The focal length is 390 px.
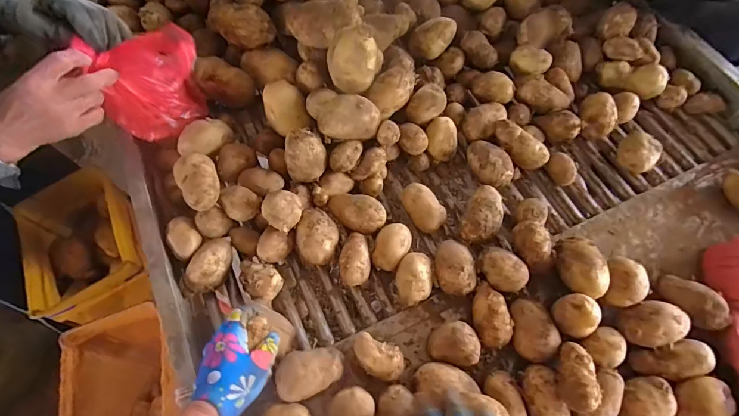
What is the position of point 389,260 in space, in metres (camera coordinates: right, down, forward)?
(0.028, 0.074, 0.552)

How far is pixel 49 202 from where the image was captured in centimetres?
91.3

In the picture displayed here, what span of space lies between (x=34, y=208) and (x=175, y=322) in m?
0.668

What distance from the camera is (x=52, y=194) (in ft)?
2.994

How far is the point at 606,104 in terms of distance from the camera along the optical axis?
0.648m

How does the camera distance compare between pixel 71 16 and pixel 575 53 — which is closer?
pixel 71 16

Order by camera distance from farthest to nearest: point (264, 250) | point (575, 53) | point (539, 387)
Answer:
point (575, 53) > point (264, 250) > point (539, 387)

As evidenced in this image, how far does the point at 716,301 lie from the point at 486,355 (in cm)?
31.3

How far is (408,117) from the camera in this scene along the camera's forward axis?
2.132ft

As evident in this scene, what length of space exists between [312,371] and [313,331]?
7.6 centimetres

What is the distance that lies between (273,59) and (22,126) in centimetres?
37.1

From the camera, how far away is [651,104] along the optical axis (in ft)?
2.349

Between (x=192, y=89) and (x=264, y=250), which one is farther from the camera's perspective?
(x=192, y=89)

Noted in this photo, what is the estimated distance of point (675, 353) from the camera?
496 mm

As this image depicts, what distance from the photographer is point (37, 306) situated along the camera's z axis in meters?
0.774

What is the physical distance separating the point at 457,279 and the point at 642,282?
24.8cm

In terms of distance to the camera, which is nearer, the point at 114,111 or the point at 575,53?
the point at 114,111

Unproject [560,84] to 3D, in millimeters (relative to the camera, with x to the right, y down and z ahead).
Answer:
(337, -217, 691)

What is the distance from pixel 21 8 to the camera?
48.7 cm

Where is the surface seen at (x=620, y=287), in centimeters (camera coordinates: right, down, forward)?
(34.0, 10.8, 53.1)

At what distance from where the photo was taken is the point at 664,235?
0.615m

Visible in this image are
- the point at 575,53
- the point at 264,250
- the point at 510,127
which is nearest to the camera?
the point at 264,250

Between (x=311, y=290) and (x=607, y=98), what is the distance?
576 millimetres
